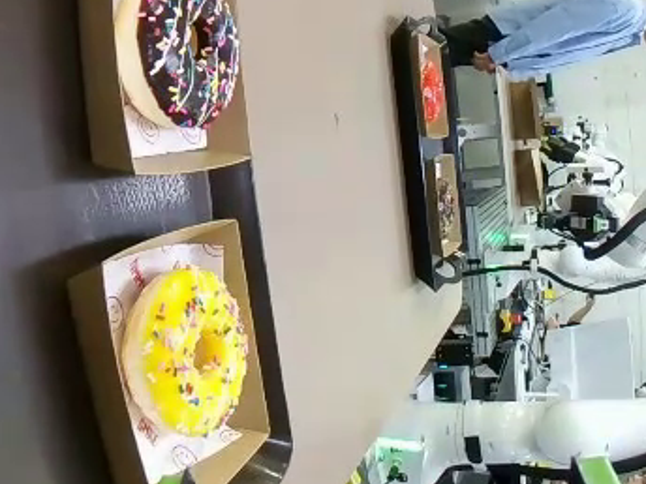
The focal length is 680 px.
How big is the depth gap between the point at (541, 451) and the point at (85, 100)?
741 millimeters

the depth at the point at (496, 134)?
2732 millimeters

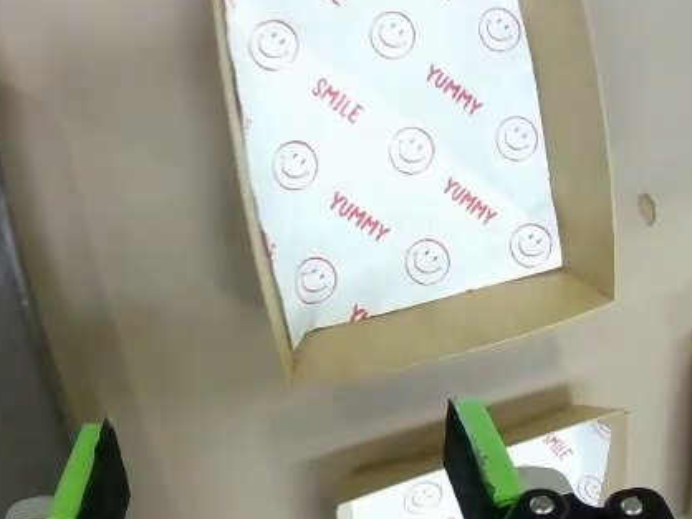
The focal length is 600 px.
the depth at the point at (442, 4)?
211 millimeters

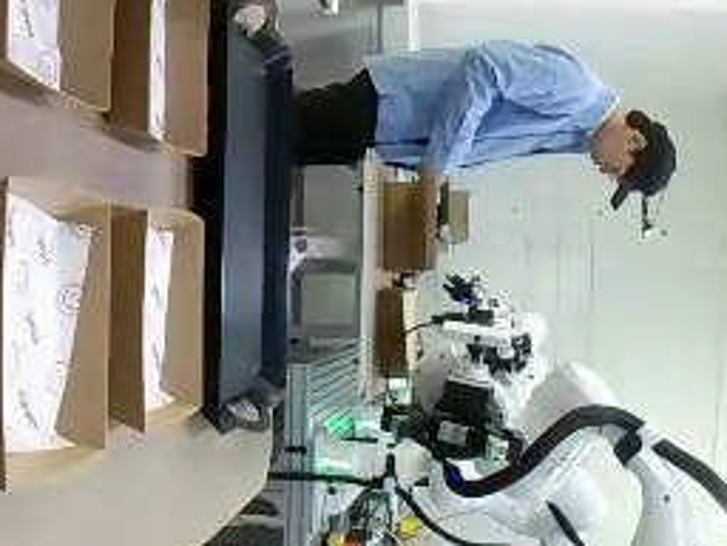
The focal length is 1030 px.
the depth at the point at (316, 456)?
2485 millimeters

